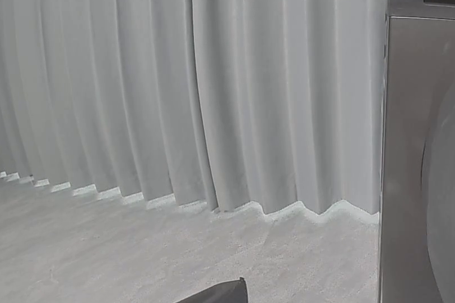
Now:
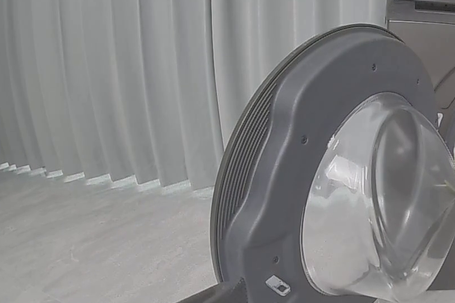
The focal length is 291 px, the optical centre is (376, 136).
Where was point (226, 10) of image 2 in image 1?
[209, 9]
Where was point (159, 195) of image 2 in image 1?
[144, 210]
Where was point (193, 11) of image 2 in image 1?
[174, 10]
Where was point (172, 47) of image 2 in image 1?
[152, 50]
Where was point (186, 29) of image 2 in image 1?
[167, 31]
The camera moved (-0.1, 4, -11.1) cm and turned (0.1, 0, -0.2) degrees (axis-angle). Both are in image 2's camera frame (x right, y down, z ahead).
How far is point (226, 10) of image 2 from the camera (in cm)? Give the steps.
In image 1: (209, 9)
Lens distortion: too large to triangulate
Depth ≈ 96.7 cm
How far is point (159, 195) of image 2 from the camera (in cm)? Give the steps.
In image 1: (144, 210)
Lens distortion: too large to triangulate
Depth ≈ 116.9 cm
